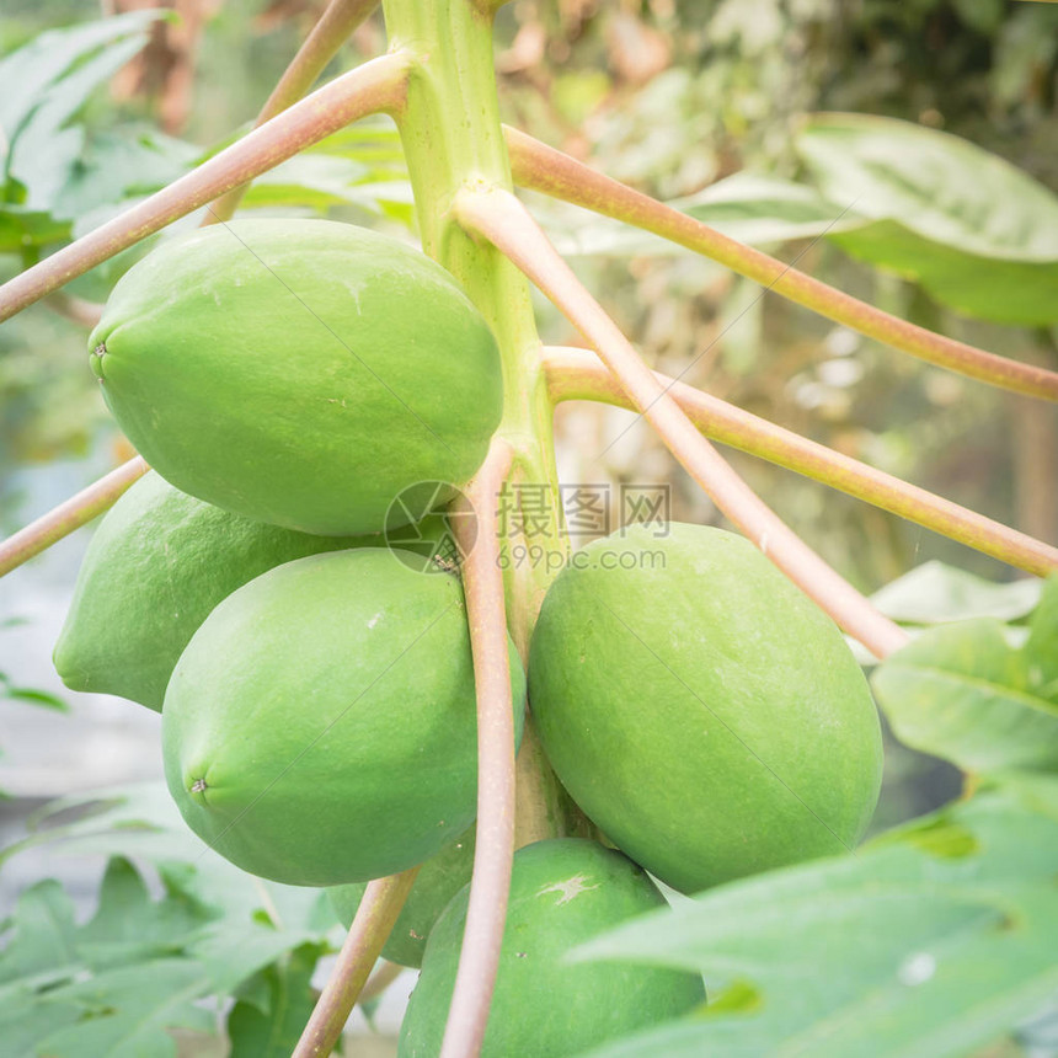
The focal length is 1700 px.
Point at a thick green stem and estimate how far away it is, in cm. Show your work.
Pixel: (673, 417)
Edge pixels: (470, 192), (883, 657)
Span in the image = √((883 - 470)² + (657 - 192)²) = 622 px
Physical span ≈ 23.6 cm
Depth = focal length × physical span / span in the image = 1700 × 23.6 / 622 = 64.5 cm
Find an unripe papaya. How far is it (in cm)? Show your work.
Pixel: (299, 370)
Edge pixels: (92, 337), (498, 404)
Span in the image = √((498 - 92)² + (404 - 337)²) = 411 px
Physical span ≈ 16.1 cm
Depth = focal length × physical span / span in the image = 1700 × 16.1 / 411 = 66.6 cm
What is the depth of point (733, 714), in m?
0.683
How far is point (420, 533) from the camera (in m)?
0.724
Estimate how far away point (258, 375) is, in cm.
65.1
